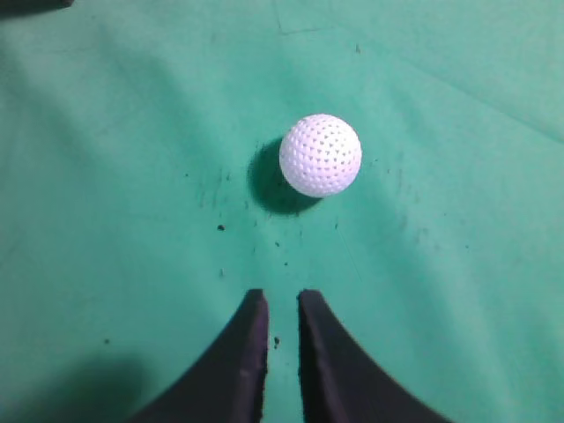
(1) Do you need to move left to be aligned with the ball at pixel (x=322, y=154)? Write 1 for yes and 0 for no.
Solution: 0
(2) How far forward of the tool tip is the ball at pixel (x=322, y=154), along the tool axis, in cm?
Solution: Approximately 9.1 centimeters.
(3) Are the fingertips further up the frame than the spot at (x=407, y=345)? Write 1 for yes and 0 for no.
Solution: 1.
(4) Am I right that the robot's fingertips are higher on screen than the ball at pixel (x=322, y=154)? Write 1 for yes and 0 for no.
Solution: 0.
